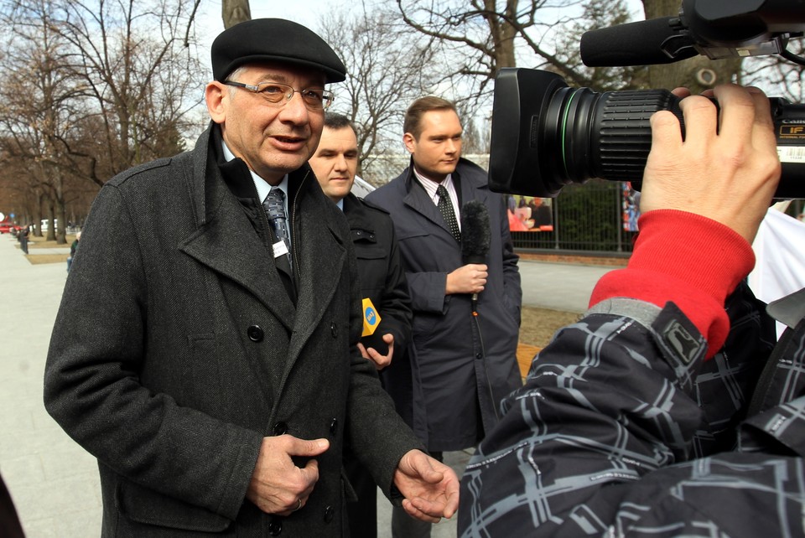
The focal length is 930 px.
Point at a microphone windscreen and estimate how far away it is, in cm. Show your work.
Pixel: (634, 44)
Opposite edges: (580, 48), (687, 41)
Span in the image = sqrt((687 - 580)^2 + (48 - 41)^2) = 107 px
Real span: about 12.0 cm
Depth = focal length * real span / span in the image = 930 * 12.0 / 107 = 104.3 cm
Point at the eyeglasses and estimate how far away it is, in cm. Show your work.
Pixel: (288, 94)
Opposite edges: (224, 83), (332, 101)
Span in the image = sqrt((332 - 224)^2 + (101 - 83)^2) = 109 px
Real span: about 17.4 cm
Depth = focal length * real span / span in the image = 930 * 17.4 / 109 = 148.5 cm
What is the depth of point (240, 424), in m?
1.34
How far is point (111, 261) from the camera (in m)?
1.29
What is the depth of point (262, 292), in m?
1.36
